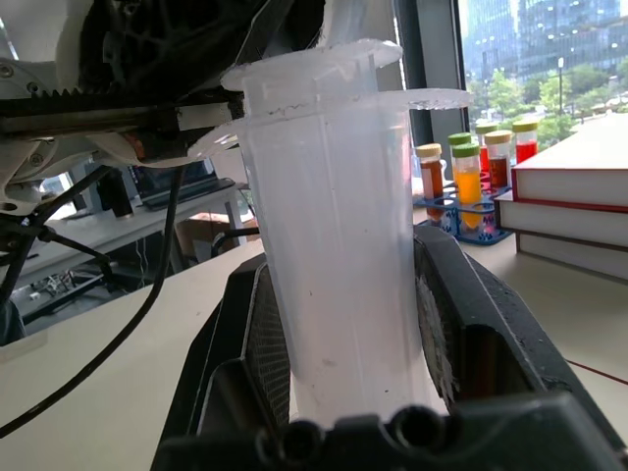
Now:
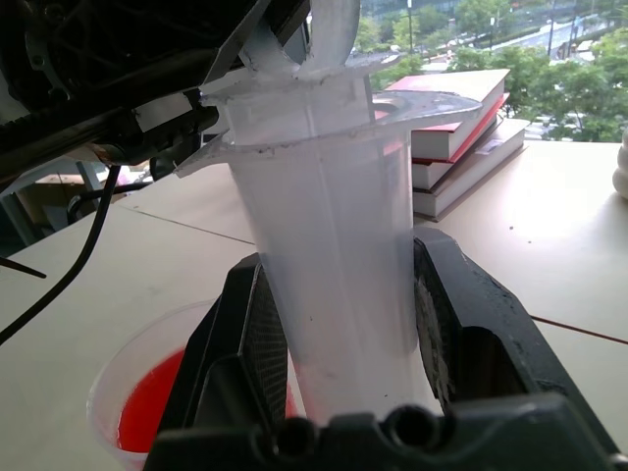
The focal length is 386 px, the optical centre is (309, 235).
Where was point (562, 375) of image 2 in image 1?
on the gripper
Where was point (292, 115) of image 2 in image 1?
moved
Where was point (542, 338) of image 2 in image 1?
on the gripper
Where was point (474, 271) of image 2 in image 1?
on the gripper
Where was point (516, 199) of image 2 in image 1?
out of view
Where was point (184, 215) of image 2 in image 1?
hidden
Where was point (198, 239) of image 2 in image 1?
hidden
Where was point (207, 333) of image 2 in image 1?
on the gripper
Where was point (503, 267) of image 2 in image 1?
out of view
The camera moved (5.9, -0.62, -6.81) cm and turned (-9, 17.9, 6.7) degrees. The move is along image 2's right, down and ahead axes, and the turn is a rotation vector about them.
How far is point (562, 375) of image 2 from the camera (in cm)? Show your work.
Same point in image 1: it moves with the camera, so can't triangulate
Depth by eye ≈ 6.0 cm
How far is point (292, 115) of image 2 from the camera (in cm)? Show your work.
Same point in image 1: it moved, so can't triangulate
Depth by eye ≈ 7.1 cm
